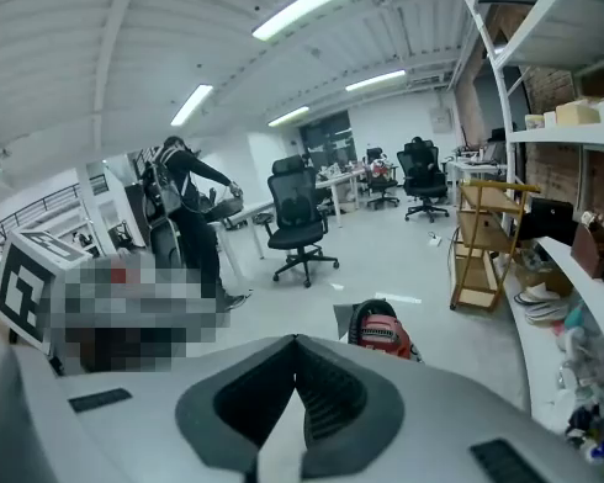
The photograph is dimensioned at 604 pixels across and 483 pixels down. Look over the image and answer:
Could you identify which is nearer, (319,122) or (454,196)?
(454,196)

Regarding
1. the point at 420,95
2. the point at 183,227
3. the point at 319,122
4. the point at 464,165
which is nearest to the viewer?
the point at 183,227

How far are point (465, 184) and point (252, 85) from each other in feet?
11.407

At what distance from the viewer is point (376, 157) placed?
336.6cm

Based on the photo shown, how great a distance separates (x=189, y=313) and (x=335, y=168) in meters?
3.643

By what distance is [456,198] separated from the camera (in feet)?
8.481

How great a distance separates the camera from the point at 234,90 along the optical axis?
2.494 metres

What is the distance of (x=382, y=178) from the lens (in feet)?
10.874

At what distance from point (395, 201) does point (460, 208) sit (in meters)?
2.231

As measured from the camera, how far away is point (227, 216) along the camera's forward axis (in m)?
1.522

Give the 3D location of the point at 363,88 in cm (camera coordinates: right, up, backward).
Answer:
(134.6, 336.1, -336.3)

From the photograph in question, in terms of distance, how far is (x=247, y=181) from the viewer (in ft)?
14.665

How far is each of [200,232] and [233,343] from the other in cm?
86.7

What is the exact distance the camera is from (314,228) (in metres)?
1.705

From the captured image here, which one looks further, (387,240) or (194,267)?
(387,240)

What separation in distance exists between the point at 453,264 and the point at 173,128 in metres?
4.940

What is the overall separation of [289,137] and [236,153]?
1.486 m

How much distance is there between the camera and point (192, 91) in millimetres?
1887

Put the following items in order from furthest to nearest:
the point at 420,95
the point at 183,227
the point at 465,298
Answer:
the point at 420,95 → the point at 183,227 → the point at 465,298

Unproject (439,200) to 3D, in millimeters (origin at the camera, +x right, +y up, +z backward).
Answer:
(2481, 759, -2932)

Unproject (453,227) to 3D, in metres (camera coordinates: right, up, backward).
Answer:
(1.855, 0.186, -1.952)

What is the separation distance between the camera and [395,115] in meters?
3.742

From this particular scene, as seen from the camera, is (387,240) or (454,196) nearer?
(387,240)
